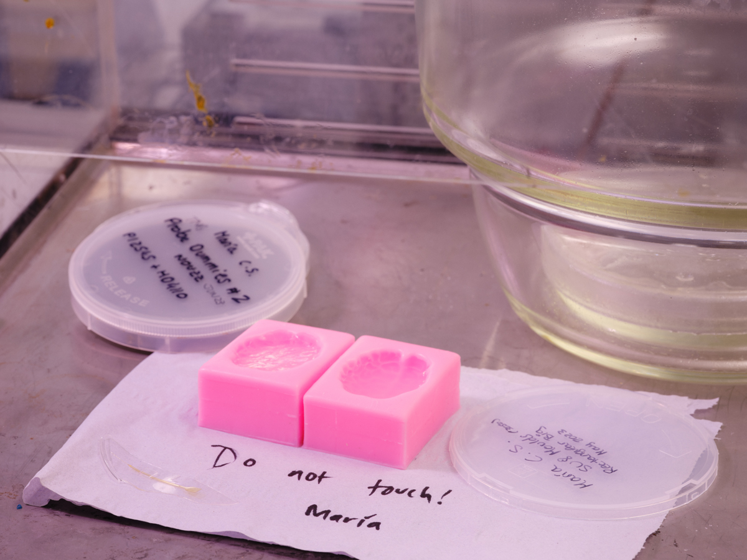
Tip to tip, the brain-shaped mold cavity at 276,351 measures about 1.4 in.
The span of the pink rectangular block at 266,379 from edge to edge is 1.9 in.
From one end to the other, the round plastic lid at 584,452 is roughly 4.0 in.
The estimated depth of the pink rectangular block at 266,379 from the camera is 18.5 in.
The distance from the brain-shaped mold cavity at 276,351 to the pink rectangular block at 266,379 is 1.3 in.
